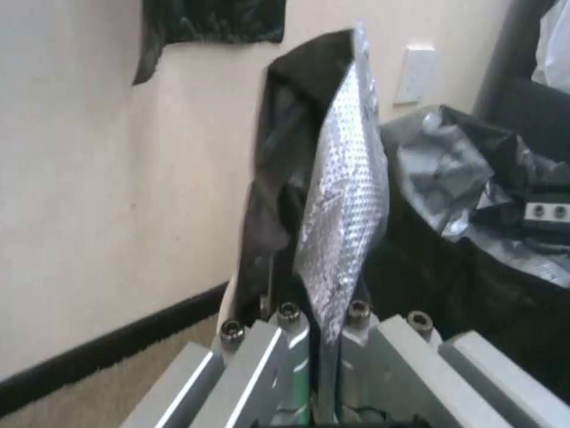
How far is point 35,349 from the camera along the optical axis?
434 millimetres

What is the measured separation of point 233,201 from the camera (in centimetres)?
50.8

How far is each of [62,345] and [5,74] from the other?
31.7cm

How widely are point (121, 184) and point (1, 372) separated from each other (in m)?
0.285

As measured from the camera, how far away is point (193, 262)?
51.8cm

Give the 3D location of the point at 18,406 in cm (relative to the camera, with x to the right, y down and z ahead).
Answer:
(-40.8, 22.1, 44.1)

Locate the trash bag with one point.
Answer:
(343,214)

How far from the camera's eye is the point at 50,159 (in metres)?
0.336

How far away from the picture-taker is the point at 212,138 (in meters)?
0.435

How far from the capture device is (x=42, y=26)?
282 mm

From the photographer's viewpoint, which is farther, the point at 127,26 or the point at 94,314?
the point at 94,314

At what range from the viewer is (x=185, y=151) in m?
0.421

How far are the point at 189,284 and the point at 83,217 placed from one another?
0.197m

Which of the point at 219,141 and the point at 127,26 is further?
the point at 219,141

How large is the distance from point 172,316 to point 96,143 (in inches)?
10.70

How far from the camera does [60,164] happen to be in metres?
0.344

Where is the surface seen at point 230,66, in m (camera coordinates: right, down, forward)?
(-0.075, -0.152, 0.401)
